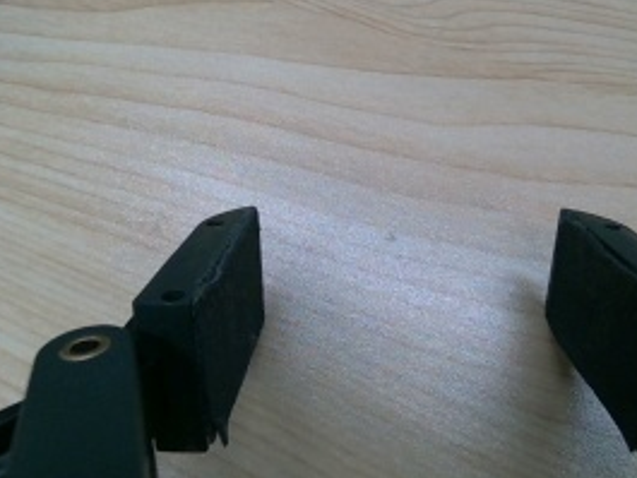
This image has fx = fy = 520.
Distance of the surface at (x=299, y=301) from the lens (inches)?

4.3 in

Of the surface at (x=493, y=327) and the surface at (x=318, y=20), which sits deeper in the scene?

the surface at (x=318, y=20)

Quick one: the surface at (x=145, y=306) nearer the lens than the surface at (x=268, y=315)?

yes

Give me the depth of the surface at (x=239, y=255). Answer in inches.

3.3 in

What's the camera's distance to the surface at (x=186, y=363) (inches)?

2.7 in

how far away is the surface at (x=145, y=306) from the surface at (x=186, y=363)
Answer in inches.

0.4 in

